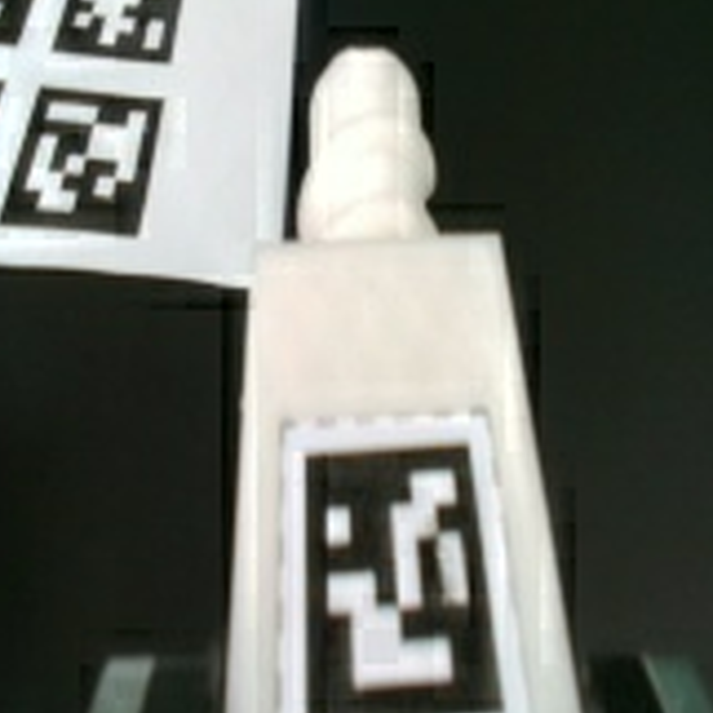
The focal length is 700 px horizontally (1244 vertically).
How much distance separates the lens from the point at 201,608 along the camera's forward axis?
0.638 ft

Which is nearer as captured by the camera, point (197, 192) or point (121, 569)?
point (121, 569)

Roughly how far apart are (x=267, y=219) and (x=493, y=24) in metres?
0.135

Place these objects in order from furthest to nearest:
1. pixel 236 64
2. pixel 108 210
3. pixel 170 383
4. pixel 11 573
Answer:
pixel 236 64 > pixel 108 210 > pixel 170 383 > pixel 11 573

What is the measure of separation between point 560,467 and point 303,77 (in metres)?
0.146

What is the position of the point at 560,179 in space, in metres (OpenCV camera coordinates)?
(0.084, -0.041, 0.285)

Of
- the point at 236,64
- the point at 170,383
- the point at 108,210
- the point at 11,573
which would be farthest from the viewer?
the point at 236,64

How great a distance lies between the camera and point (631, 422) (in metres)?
0.234

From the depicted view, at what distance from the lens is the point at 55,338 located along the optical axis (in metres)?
0.229

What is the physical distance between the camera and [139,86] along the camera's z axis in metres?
0.287

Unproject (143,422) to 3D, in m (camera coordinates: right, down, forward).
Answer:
(-0.066, 0.012, 0.219)

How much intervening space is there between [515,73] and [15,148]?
0.208 m

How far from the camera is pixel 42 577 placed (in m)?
0.195

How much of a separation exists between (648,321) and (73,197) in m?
0.212

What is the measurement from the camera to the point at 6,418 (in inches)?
8.47

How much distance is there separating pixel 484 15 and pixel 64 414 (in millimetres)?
216

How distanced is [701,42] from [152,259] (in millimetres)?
265

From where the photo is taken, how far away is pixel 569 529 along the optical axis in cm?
21.4

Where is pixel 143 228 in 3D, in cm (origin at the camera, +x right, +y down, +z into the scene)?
(-7.6, -2.6, 25.3)

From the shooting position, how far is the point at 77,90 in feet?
0.926

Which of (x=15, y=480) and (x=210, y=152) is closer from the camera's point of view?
(x=15, y=480)

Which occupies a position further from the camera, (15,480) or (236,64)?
(236,64)

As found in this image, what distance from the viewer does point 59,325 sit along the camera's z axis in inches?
9.12
